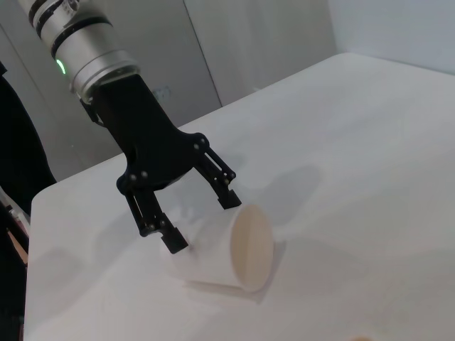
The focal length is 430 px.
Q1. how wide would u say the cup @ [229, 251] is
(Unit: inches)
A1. 3.2 in

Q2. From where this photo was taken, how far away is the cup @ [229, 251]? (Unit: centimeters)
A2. 33.8 cm

